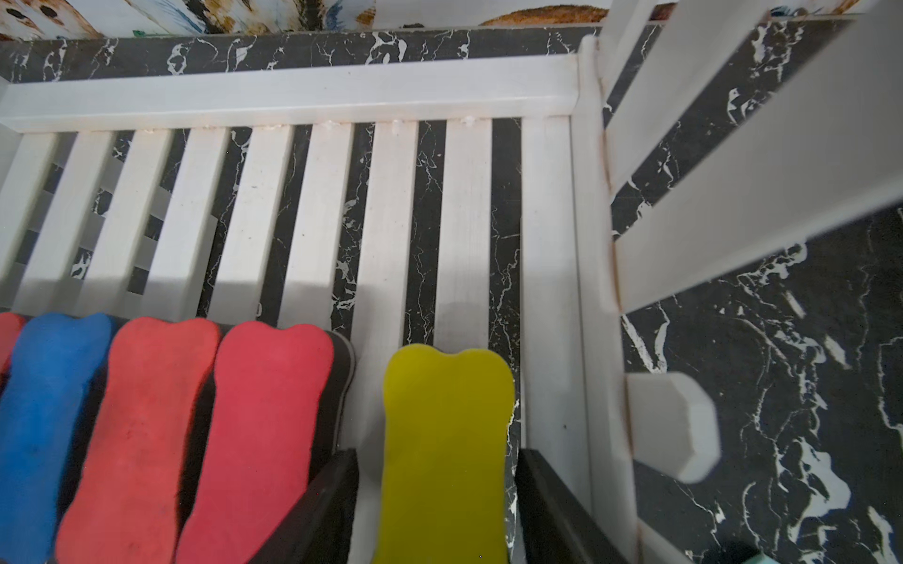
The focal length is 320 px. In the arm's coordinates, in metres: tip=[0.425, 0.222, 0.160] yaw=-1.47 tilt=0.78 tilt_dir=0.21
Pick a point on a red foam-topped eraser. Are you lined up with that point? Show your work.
Red foam-topped eraser: pixel (120, 521)
Spot straight below the gripper: (439, 466)
Offset right in the image ≈ -0.088 m
Offset up in the image ≈ -0.014 m
Image right, in the arm's axes = (cos(yaw), sin(yaw)) = (cos(-1.47), sin(-1.47)) = (0.101, -0.995)
Image up, in the arm's axes = (-sin(yaw), cos(yaw)) = (0.995, 0.101)
Move = offset right · image right + offset up · image up = -0.088 · (0.101, -0.995) + (-0.014) · (0.995, 0.101) = (-0.023, 0.086) m
New position = tip + move = (0.425, 0.222) + (-0.023, 0.086) = (0.402, 0.308) m
Distance to move = √((-0.023)² + 0.086²) = 0.089 m
Lined up (within 0.02 m)? 0.089 ≥ 0.02, so no
